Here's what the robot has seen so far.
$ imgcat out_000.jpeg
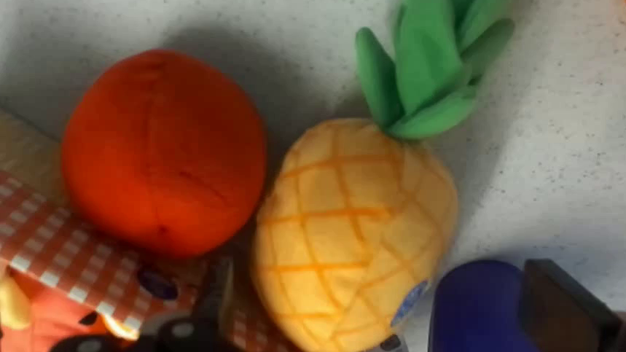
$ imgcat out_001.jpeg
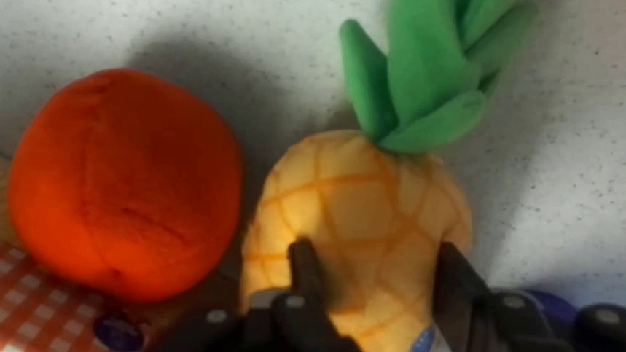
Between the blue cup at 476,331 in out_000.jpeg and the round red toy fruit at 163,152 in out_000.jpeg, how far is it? ~14.6 centimetres
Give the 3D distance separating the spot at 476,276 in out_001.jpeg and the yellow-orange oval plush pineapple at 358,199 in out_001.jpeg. ~3.9 centimetres
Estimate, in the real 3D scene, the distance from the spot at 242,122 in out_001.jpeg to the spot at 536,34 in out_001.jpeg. ~11.0 centimetres
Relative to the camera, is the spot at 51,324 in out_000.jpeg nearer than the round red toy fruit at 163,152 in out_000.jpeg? no
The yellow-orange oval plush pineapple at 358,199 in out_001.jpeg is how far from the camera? ~15.9 centimetres
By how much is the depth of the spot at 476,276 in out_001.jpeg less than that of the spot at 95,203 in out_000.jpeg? 4.5 centimetres
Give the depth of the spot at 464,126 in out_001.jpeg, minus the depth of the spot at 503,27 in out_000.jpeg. -4.3 centimetres
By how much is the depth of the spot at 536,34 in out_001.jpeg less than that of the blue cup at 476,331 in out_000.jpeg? 3.4 centimetres
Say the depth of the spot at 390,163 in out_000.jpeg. ~19.1 centimetres
